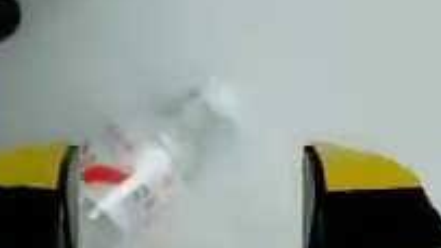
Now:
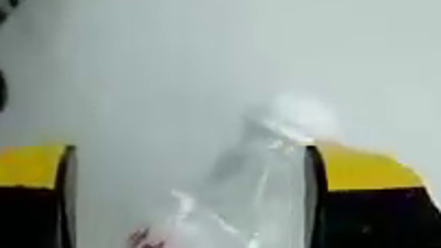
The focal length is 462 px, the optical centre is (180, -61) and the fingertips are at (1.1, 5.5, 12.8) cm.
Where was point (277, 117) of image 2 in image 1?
[208, 89]
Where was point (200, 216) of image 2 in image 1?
[146, 121]
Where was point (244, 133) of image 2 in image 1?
[187, 92]
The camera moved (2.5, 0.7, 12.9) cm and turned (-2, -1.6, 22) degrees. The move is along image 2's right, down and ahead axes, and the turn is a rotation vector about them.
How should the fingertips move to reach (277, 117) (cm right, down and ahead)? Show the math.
In image 1: (208, 89)
Lens distortion: large, but it mostly cancels out here
Without the rotation = (208, 89) rotated by (2, 1.6, -22) degrees = (271, 49)
Shift in y = 49 - 117 = -68 px
Pixels from centre = 49 - (-61) = 110 px
Depth = (focal length * move down - pixels from centre * move ahead) / shift = (462 * 0.7 - 110 * 12.9) / (-68) = (323.4 - 1419) / (-68) = -1095.6 / (-68) = 16.1 cm
Right of the camera ~ 3.7 cm
Down from the camera ~ 6.7 cm
From the fingertips = (right, down, depth) - fingertips = (3.7, 6.7, 16.1) - (1.1, 5.5, 12.8) = (2.6, 1.2, 3.3) cm
Between the fingers? no
